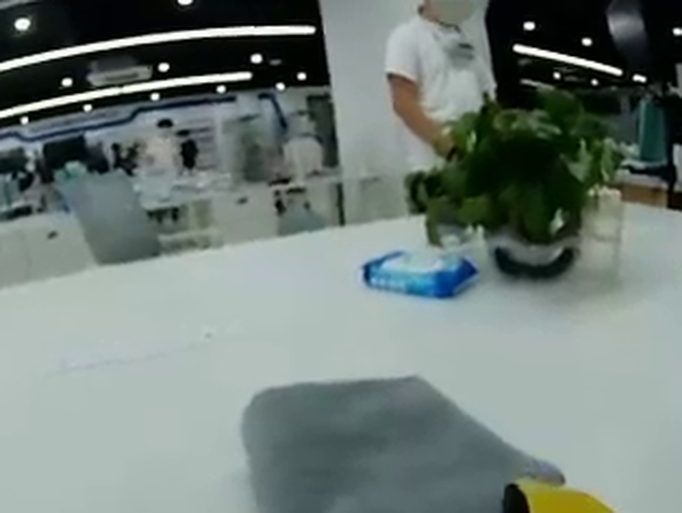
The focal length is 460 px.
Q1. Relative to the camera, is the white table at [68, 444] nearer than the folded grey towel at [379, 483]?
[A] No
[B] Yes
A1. [A] No

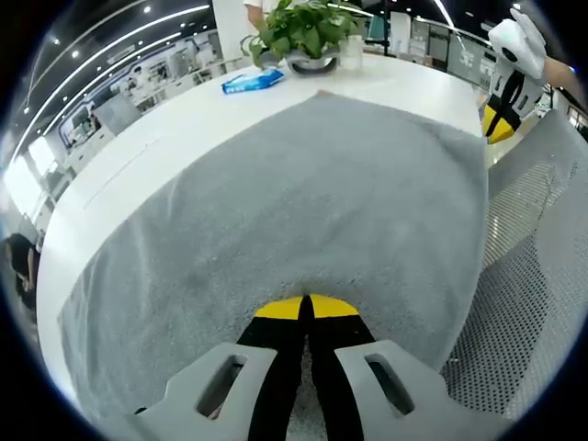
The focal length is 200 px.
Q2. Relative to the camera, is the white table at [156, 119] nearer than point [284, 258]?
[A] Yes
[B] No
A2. [B] No

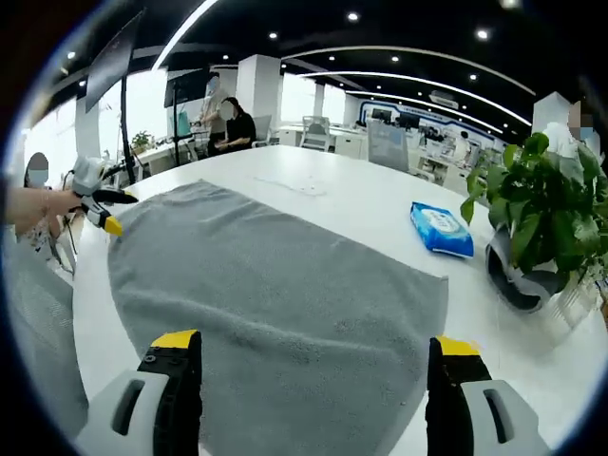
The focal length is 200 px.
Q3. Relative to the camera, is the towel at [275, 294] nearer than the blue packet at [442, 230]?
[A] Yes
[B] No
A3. [A] Yes

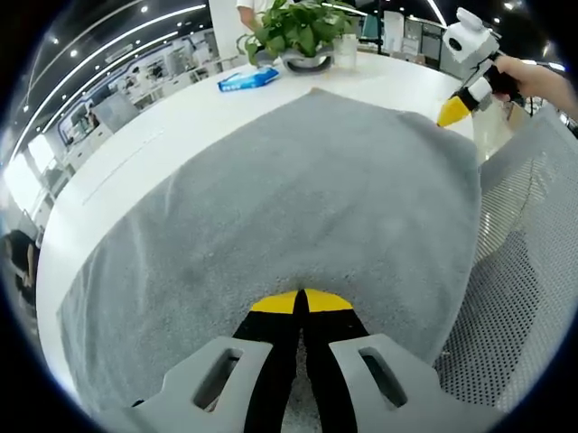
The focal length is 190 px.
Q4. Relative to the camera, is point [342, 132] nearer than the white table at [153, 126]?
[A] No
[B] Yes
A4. [B] Yes

